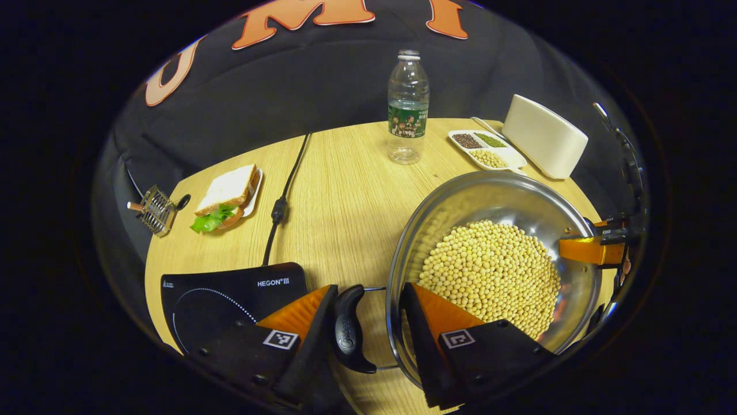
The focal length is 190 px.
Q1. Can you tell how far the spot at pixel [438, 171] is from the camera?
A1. About 11 inches.

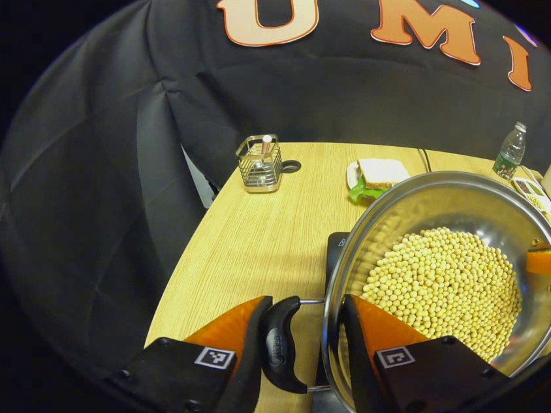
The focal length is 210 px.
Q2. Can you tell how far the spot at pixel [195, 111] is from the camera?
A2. About 24 inches.

